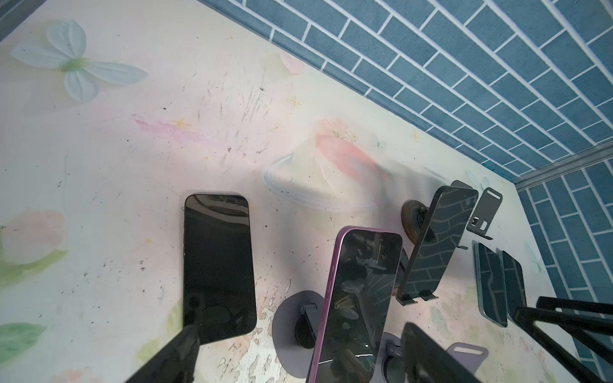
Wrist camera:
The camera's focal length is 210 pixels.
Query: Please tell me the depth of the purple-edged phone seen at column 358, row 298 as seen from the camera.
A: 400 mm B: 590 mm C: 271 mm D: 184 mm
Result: D
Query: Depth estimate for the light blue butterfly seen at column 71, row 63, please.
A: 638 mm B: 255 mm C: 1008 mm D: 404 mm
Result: B
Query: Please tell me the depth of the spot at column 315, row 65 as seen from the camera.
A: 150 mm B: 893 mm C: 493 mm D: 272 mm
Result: C
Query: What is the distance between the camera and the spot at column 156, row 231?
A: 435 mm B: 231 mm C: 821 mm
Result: B
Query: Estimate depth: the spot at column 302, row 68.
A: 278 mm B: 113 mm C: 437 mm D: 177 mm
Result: C
